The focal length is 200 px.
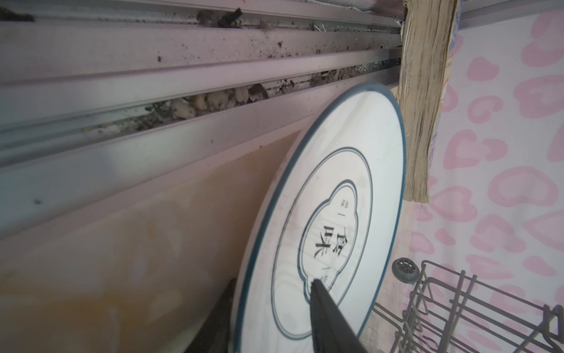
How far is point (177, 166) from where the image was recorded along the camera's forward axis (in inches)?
3.08

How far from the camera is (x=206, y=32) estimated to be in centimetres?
10.9

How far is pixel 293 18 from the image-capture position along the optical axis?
0.515 feet

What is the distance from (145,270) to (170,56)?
0.092 meters

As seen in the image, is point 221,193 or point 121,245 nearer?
point 121,245

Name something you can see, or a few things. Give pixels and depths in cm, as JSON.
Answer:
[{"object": "white black-rimmed plate", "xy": [336, 196], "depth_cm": 14.2}]

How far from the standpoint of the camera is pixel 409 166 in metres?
0.217

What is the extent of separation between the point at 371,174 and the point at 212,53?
13.9 centimetres

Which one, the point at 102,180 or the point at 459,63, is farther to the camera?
the point at 459,63

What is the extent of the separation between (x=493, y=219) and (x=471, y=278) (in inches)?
5.60

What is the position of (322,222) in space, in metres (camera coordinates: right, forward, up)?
(0.027, 0.136, -0.029)

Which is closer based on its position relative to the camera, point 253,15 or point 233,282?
point 233,282

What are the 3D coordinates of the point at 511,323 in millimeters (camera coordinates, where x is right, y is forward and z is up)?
(458, 421, -274)

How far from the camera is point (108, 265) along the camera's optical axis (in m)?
0.058

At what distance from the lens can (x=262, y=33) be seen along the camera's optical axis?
0.136m

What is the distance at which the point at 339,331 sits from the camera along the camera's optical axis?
63mm

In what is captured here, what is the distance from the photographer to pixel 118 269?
2.37 inches

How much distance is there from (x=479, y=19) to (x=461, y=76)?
7.1 cm
